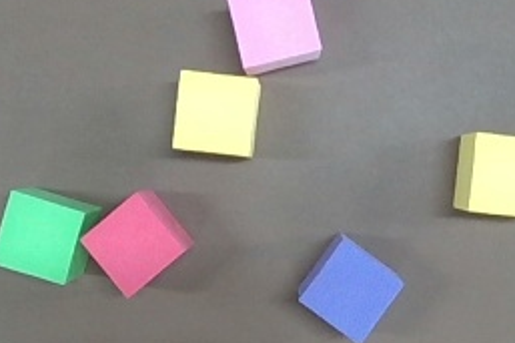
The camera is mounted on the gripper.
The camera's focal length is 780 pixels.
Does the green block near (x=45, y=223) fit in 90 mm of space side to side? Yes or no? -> yes
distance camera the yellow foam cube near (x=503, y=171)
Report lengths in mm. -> 597 mm
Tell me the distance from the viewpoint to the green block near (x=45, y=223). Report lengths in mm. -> 599 mm
